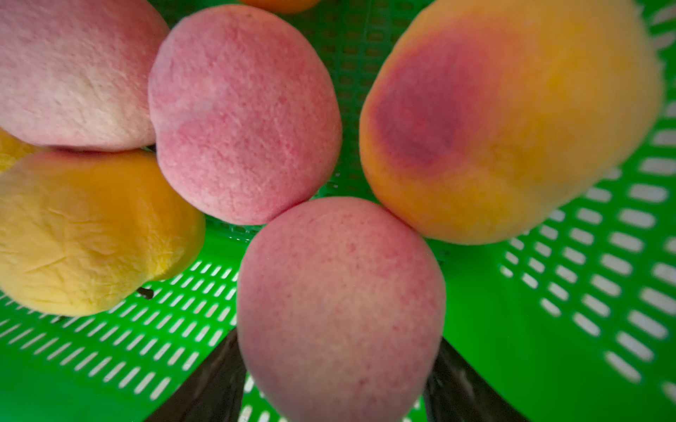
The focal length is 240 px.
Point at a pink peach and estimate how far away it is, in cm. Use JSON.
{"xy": [340, 311], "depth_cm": 6.8}
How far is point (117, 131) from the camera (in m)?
0.101
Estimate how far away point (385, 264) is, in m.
0.073
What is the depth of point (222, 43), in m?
0.073
